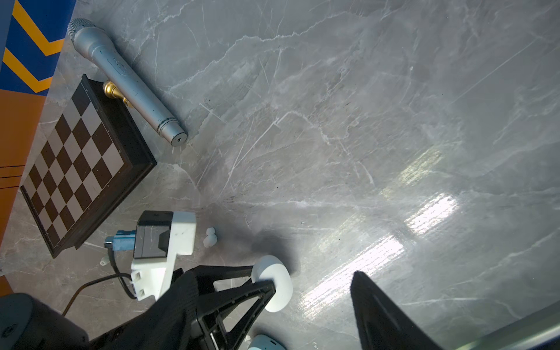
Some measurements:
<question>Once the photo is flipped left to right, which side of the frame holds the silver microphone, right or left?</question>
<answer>right</answer>
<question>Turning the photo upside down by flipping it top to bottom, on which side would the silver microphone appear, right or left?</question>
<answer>left</answer>
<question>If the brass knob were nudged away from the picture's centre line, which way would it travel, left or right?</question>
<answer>left</answer>
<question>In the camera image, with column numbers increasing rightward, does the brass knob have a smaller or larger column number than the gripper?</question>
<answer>smaller</answer>
